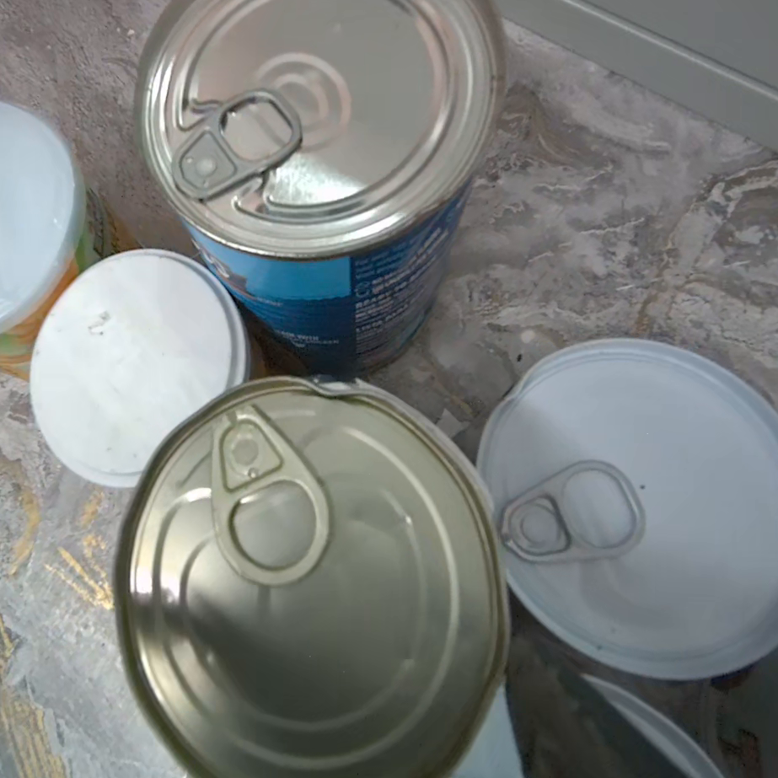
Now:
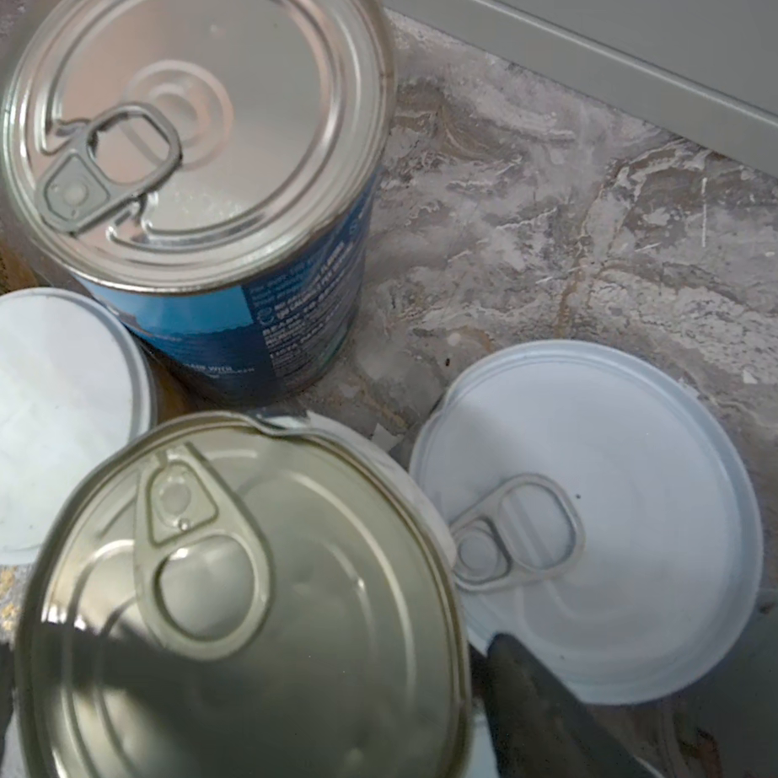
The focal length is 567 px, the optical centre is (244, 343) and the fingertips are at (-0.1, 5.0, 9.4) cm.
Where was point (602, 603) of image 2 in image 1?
[656, 589]
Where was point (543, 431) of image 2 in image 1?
[613, 424]
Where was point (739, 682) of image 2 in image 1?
out of view
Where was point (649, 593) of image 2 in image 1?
[703, 588]
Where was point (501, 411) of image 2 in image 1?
[573, 401]
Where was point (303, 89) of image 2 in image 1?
[418, 87]
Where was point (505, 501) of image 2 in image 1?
[569, 482]
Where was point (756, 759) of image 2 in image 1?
out of view
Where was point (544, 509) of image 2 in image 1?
[607, 494]
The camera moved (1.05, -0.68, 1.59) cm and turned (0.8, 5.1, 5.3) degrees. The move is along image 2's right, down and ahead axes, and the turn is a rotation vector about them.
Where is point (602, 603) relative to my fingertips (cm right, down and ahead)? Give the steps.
Same point in image 1: (656, 589)
Lens distortion: small
Corrected for the turn = (656, 589) rotated by (-0.8, -5.1, -5.3) degrees = (605, 549)
Shift in y = 549 − 603 = -54 px
Pixels from centre = 549 − 343 = 206 px
Depth = (focal length × move down − pixels from centre × move ahead) ÷ shift = (567 × (-0.68) − 206 × 1.59) ÷ (-54) = (-385.56 − 327.54) ÷ (-54) = -713.1 ÷ (-54) = 13.2 cm
Right of the camera ≈ 8.4 cm
Down from the camera ≈ 5.7 cm
From the fingertips = (right, down, depth) − fingertips = (8.4, 5.7, 13.2) − (-0.1, 5.0, 9.4) = (8.5, 0.7, 3.8) cm
Is that point where the fingertips would close? no
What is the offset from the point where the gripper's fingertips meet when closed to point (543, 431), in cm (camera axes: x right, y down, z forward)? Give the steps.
Same point in image 1: (613, 424)
Lens distortion: small
Corrected for the turn = (613, 424) rotated by (-0.8, -5.1, -5.3) degrees = (551, 397)
Shift in y = 397 − 431 = -34 px
Pixels from centre = 397 − 343 = 54 px
Depth = (focal length × move down − pixels from centre × move ahead) ÷ shift = (567 × (-0.68) − 54 × 1.59) ÷ (-34) = (-385.56 − 85.86) ÷ (-34) = -471.42 ÷ (-34) = 13.9 cm
Right of the camera ≈ 7.4 cm
Down from the camera ≈ 2.0 cm
From the fingertips = (right, down, depth) − fingertips = (7.4, 2.0, 13.9) − (-0.1, 5.0, 9.4) = (7.5, -3.0, 4.5) cm
Is that point where the fingertips would close? no
